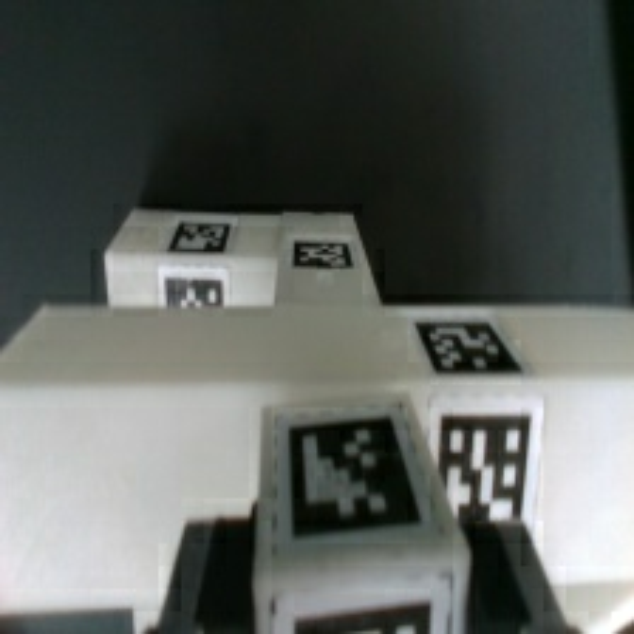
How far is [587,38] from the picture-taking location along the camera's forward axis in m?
0.18

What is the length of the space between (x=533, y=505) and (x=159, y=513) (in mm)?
84

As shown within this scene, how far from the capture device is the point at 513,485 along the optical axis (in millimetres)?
102

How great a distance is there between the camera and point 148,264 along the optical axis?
15.8cm

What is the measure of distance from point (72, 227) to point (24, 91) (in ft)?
0.11

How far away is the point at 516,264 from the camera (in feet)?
0.65

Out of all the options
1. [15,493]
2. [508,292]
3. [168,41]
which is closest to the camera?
[15,493]

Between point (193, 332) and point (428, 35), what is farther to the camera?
point (428, 35)

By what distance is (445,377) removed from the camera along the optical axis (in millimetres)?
100

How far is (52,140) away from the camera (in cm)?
18.0

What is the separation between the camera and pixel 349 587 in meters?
0.06

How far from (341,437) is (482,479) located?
4.2 centimetres

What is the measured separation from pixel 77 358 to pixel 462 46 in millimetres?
152

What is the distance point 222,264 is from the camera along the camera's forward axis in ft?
0.52

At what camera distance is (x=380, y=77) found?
181 mm

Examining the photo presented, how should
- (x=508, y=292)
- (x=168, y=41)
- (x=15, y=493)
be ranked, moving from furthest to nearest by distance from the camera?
(x=508, y=292) > (x=168, y=41) > (x=15, y=493)

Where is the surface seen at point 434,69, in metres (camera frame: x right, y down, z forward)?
(0.046, -0.055, 0.182)

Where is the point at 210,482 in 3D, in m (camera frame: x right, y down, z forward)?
(-0.024, 0.021, 0.097)

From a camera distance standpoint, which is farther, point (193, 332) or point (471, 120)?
point (471, 120)

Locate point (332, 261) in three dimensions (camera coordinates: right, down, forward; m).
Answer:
(0.004, -0.010, 0.153)

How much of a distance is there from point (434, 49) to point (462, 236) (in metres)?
0.05

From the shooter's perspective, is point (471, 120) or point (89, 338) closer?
point (89, 338)

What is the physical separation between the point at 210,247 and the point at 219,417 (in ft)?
0.26
